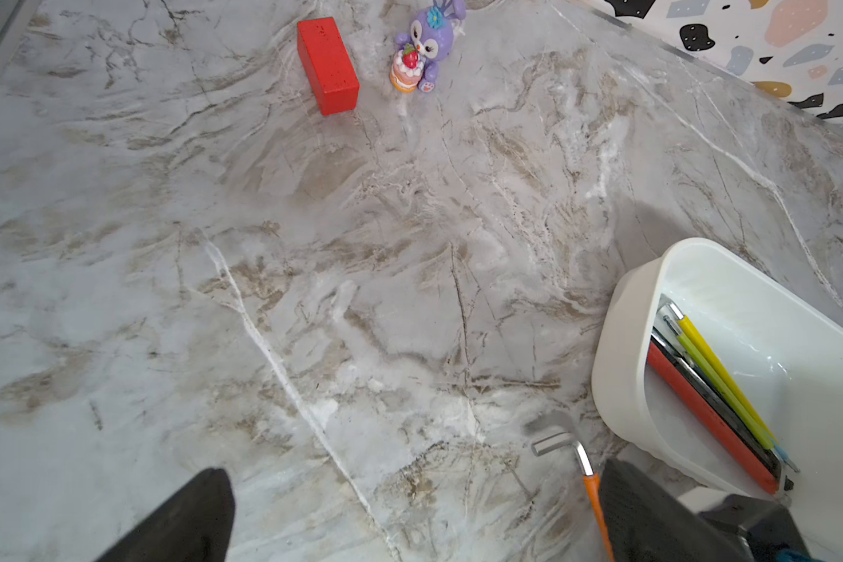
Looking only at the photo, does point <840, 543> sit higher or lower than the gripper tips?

lower

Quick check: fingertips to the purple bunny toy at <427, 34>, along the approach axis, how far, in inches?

10.7 inches

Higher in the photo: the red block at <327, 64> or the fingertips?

the red block at <327, 64>

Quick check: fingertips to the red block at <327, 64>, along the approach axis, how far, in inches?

10.0 inches

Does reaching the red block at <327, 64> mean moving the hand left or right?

left

